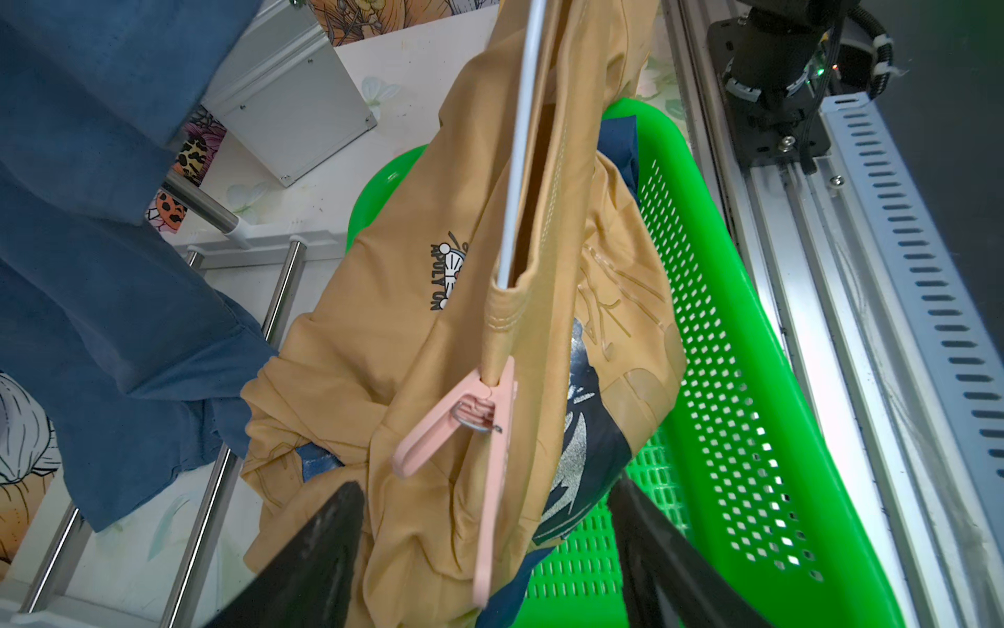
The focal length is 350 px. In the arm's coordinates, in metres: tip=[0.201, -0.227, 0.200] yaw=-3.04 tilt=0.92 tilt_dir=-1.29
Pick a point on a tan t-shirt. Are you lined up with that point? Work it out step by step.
Tan t-shirt: at (380, 354)
Going straight down, the gripper lands at: (524, 494)
Error right in the picture ≈ -0.093 m
Error up in the picture ≈ 0.074 m
Picture right, in the arm's axes = (cos(yaw), sin(yaw)) = (cos(-3.04), sin(-3.04)) = (-0.995, -0.101)
Picture up, in the arm's axes = (-sin(yaw), cos(yaw)) = (0.101, -0.995)
Move = error right * picture right + error up * picture up = -0.093 * (-0.995, -0.101) + 0.074 * (0.101, -0.995) = (0.100, -0.064) m
Goal = tip + move = (0.201, -0.227) + (0.100, -0.064) = (0.301, -0.291) m
Length of the move = sqrt(0.100^2 + (-0.064)^2) = 0.119 m
Lined up (within 0.02 m)? 0.119 >= 0.02, so no
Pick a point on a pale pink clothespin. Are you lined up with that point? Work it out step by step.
Pale pink clothespin: at (472, 419)
Going straight down, the gripper lands at: (524, 494)
Error right in the picture ≈ -0.013 m
Error up in the picture ≈ 0.024 m
Picture right, in the arm's axes = (cos(yaw), sin(yaw)) = (cos(-3.04), sin(-3.04)) = (-0.995, -0.101)
Picture up, in the arm's axes = (-sin(yaw), cos(yaw)) = (0.101, -0.995)
Move = error right * picture right + error up * picture up = -0.013 * (-0.995, -0.101) + 0.024 * (0.101, -0.995) = (0.015, -0.023) m
Goal = tip + move = (0.201, -0.227) + (0.015, -0.023) = (0.216, -0.250) m
Length of the move = sqrt(0.015^2 + (-0.023)^2) = 0.027 m
Lined up (within 0.02 m)? 0.027 >= 0.02, so no
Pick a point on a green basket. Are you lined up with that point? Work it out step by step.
Green basket: at (761, 407)
Going straight down, the gripper lands at: (524, 494)
Error right in the picture ≈ 0.118 m
Error up in the picture ≈ 0.036 m
Picture right, in the arm's axes = (cos(yaw), sin(yaw)) = (cos(-3.04), sin(-3.04)) = (-0.995, -0.101)
Picture up, in the arm's axes = (-sin(yaw), cos(yaw)) = (0.101, -0.995)
Move = error right * picture right + error up * picture up = 0.118 * (-0.995, -0.101) + 0.036 * (0.101, -0.995) = (-0.114, -0.048) m
Goal = tip + move = (0.201, -0.227) + (-0.114, -0.048) = (0.087, -0.275) m
Length of the move = sqrt((-0.114)^2 + (-0.048)^2) = 0.124 m
Lined up (within 0.02 m)? 0.124 >= 0.02, so no
